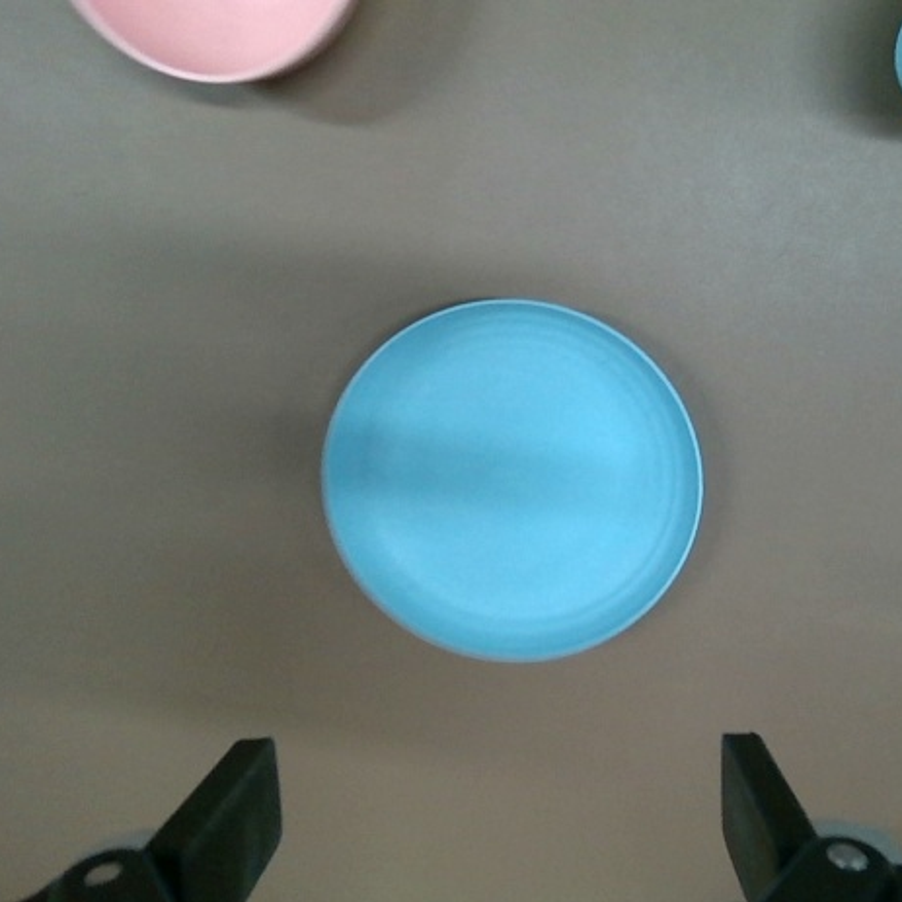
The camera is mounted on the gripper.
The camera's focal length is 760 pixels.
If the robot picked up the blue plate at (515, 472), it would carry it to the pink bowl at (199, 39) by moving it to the left in the frame.
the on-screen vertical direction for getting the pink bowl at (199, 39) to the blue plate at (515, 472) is down
